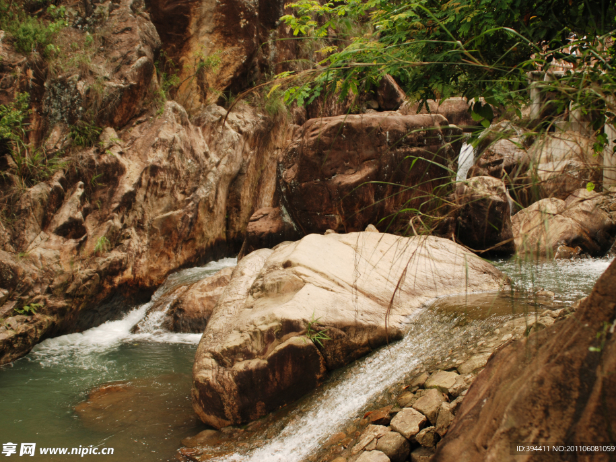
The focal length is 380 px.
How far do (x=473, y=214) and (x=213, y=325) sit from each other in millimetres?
6262

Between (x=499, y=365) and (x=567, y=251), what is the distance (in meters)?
6.53

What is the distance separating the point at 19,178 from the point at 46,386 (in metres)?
3.69

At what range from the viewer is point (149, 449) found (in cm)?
339

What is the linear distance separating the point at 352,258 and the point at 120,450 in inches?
126

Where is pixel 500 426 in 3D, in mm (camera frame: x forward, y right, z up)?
(1598, 816, -828)

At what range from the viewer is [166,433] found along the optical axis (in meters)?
3.63

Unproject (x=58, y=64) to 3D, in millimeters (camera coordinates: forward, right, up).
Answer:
(7541, -4858, 3244)

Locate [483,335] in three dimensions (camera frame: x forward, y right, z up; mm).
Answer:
(3236, 1501, -891)

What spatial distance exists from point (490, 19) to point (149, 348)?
5986mm

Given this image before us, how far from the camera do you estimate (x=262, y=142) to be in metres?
11.1

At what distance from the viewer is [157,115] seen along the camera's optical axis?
8.74m

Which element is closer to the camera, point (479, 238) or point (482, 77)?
point (482, 77)

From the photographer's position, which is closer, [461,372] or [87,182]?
[461,372]

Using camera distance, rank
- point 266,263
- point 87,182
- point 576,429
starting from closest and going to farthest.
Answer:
point 576,429
point 266,263
point 87,182

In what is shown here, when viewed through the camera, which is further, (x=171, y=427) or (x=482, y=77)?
(x=171, y=427)

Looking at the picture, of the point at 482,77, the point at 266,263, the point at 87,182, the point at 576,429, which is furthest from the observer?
the point at 87,182

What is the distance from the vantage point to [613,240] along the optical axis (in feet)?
24.8

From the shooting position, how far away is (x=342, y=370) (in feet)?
12.0

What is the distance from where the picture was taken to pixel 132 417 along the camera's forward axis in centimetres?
394

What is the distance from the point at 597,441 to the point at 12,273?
23.1 ft

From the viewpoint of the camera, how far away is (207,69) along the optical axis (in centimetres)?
1053

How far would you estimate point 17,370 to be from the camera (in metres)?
5.24
